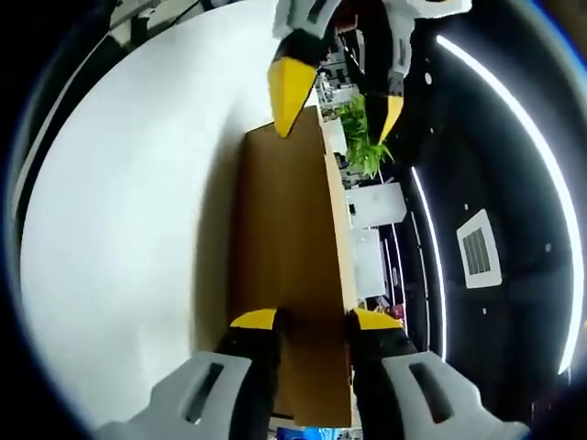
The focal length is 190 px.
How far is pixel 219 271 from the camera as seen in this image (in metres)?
0.144

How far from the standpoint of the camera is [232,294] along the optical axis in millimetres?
134

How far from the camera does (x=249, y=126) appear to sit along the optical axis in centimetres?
23.7

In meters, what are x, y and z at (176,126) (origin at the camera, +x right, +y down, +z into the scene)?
(-0.104, -0.077, 0.113)

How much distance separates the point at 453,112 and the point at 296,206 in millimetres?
3206

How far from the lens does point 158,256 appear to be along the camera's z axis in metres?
0.093

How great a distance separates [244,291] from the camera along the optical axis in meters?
0.126

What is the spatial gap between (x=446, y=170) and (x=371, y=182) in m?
2.923

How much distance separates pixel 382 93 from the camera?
0.348 ft

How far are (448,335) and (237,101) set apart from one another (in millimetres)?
4549

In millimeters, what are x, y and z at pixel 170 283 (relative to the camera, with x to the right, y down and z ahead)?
(-88, 38, 97)

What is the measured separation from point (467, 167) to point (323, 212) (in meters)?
3.048

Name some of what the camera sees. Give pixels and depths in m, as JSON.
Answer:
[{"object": "green leafy plant", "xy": [362, 137], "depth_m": 0.694}]

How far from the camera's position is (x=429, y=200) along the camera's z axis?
341.4 centimetres

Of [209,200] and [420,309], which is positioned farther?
[420,309]

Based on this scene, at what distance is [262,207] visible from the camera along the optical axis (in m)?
0.144

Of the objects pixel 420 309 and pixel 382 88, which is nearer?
pixel 382 88
